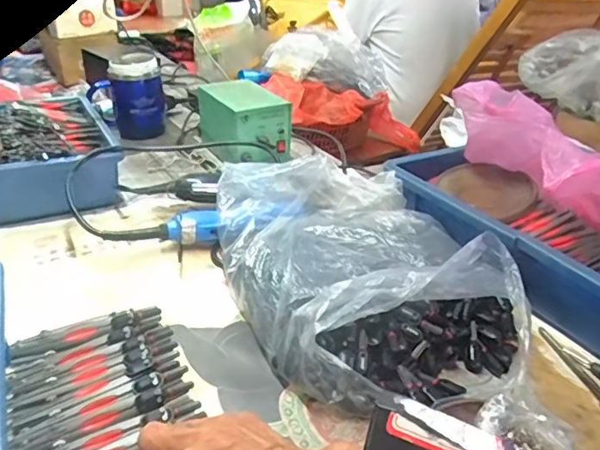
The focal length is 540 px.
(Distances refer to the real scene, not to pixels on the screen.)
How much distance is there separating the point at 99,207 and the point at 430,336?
0.45 metres

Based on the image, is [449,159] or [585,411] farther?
[449,159]

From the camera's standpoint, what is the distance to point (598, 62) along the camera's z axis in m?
0.86

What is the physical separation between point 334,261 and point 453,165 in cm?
30.0

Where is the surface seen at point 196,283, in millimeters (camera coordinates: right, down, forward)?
(-108, 61, 569)

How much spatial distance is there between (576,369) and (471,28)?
4.143 feet

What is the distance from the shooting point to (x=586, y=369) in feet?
1.54

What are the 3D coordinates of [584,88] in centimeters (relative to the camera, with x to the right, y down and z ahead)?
(44.8, -21.5, 86.1)

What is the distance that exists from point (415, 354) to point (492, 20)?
850 mm

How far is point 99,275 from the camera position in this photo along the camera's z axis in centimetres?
57.6

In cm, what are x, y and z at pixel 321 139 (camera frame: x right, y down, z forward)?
(3.6, -14.2, 90.3)

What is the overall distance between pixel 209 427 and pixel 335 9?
99.3cm

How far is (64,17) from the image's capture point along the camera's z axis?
1152 mm

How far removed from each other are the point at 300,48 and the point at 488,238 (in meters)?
0.69

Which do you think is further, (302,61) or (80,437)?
(302,61)

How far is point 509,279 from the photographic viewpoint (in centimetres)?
49.1

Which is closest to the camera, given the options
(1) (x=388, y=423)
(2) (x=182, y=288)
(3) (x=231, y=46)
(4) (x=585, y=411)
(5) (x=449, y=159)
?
(1) (x=388, y=423)

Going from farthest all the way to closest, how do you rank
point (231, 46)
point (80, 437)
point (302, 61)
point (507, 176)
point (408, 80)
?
point (408, 80) > point (231, 46) > point (302, 61) > point (507, 176) > point (80, 437)

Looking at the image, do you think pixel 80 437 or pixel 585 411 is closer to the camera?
pixel 80 437

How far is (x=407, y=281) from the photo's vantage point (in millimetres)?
441

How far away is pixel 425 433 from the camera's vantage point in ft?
0.83

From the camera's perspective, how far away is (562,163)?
56.0 centimetres

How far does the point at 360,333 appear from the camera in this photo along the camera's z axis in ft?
1.52
